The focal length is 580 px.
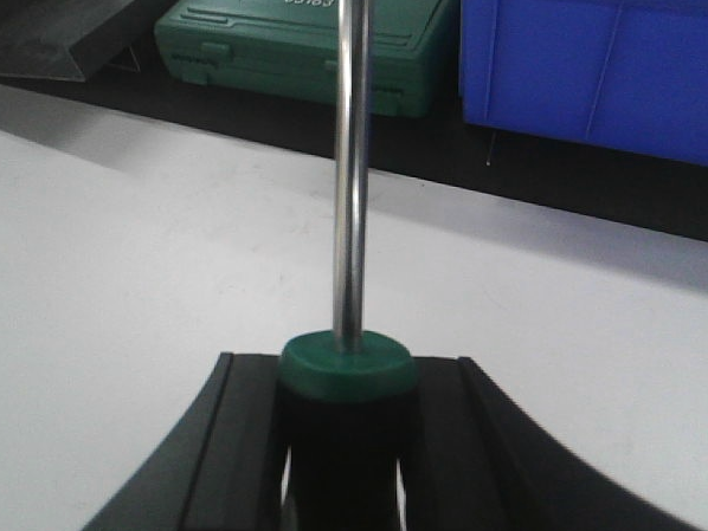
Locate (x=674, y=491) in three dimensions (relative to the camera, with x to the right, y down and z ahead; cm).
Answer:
(22.7, 16.0, 42.9)

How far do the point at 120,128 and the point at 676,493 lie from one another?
0.711 metres

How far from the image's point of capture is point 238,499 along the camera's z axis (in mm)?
75

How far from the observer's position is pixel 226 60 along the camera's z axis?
684 millimetres

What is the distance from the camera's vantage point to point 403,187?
2.116 feet

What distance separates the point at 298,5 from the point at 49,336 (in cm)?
45.7

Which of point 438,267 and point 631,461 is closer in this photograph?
point 631,461

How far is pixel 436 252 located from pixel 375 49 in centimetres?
23.1

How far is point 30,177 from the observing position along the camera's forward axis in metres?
0.708

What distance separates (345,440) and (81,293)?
55.3 cm

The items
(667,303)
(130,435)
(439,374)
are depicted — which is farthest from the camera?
(667,303)

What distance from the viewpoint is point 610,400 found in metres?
0.475

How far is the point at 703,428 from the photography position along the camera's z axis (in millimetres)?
455

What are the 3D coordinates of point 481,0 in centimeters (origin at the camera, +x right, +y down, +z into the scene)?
(11.4, -23.9, 52.6)

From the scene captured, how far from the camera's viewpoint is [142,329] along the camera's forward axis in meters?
0.553

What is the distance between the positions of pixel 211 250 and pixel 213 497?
55.3 cm

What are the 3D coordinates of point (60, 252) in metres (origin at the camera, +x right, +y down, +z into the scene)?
(-0.310, -0.014, 0.625)

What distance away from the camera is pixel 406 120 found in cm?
66.0

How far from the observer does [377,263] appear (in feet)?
1.909

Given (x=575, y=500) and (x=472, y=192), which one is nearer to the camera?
(x=575, y=500)

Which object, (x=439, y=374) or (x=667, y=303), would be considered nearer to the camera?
(x=439, y=374)

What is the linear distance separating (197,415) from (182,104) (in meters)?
0.715

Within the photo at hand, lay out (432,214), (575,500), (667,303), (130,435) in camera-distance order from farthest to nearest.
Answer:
1. (432,214)
2. (667,303)
3. (130,435)
4. (575,500)
